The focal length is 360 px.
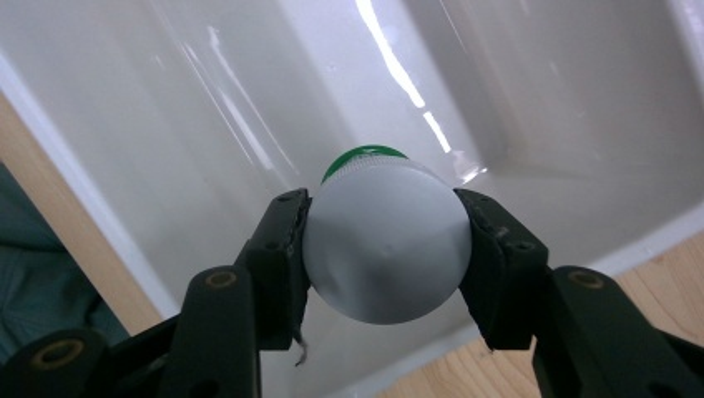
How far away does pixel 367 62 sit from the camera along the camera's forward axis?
220 millimetres

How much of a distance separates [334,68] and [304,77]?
19mm

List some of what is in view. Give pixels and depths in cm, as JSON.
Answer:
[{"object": "white bin", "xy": [206, 100], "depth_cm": 22.5}]

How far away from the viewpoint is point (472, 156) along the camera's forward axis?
0.752 feet

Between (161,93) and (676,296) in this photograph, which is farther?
(676,296)

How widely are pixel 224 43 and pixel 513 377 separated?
0.981 feet

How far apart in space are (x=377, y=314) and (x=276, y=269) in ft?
0.097

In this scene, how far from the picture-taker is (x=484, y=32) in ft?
0.695

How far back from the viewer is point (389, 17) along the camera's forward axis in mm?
215

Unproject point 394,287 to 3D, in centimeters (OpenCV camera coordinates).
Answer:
(1.0, 2.1, 8.6)

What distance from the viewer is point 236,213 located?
0.225 m

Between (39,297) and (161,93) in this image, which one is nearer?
(161,93)

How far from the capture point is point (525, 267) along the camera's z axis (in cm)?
7.1

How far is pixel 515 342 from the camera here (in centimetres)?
7.7

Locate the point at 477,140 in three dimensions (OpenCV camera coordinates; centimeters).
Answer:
(7.9, -3.7, 22.7)

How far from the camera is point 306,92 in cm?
22.4

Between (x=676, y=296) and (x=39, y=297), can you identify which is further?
(x=39, y=297)

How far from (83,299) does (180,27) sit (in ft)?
1.092
